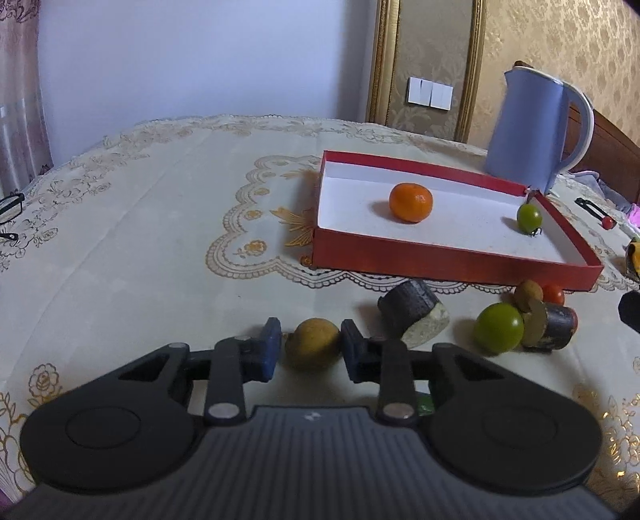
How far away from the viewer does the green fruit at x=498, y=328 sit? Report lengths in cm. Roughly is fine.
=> Looks like 15 cm.
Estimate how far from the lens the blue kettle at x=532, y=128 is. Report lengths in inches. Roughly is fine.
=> It's about 15 in away.
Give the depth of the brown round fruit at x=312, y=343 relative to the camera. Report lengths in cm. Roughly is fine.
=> About 13 cm.
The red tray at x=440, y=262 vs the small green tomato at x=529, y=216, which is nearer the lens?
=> Closer: the red tray
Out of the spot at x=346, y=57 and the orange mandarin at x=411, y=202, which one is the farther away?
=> The spot at x=346, y=57, it's more distant.
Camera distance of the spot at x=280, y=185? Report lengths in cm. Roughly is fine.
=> 34 cm or so.
